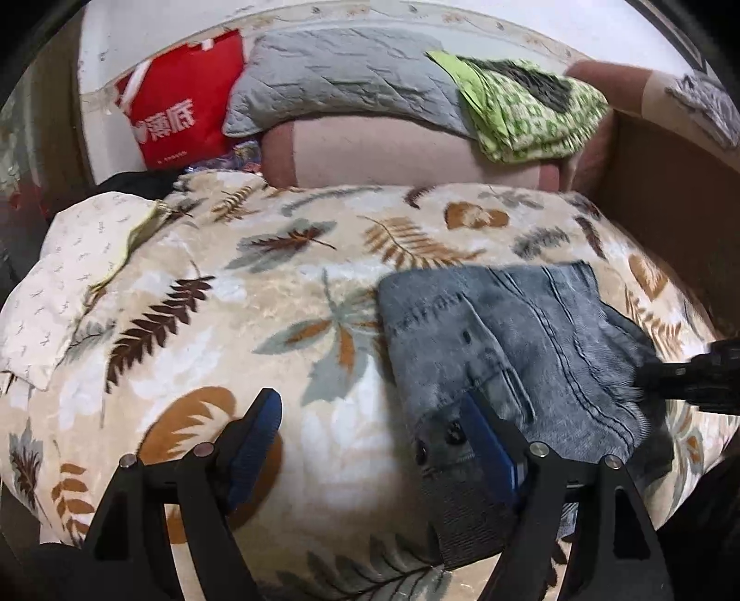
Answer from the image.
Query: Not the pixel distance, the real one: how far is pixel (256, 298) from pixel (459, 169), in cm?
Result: About 55.6 centimetres.
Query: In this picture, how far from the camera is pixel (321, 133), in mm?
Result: About 540 millimetres.
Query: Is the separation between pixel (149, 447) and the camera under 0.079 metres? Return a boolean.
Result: False
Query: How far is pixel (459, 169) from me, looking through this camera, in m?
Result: About 0.579 metres.
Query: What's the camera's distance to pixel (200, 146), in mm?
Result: About 500 millimetres.
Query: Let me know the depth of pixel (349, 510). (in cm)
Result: About 13.6 centimetres.
